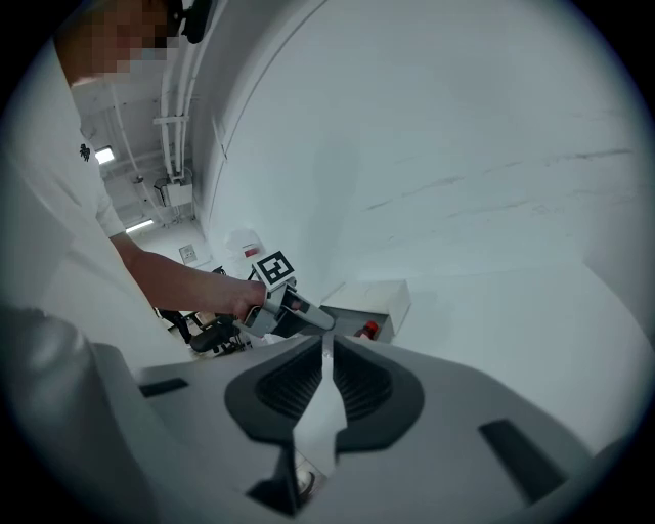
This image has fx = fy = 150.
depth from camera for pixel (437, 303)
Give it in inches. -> 13.5 inches
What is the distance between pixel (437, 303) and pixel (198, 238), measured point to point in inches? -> 203.6 inches
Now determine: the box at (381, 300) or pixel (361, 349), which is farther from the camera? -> The box at (381, 300)
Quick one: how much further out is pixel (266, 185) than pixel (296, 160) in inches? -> 8.6 inches
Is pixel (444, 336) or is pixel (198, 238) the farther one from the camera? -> Pixel (198, 238)
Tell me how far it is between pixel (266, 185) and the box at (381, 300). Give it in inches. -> 36.1 inches
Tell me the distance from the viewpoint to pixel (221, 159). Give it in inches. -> 47.5 inches
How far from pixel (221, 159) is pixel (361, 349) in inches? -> 74.1 inches
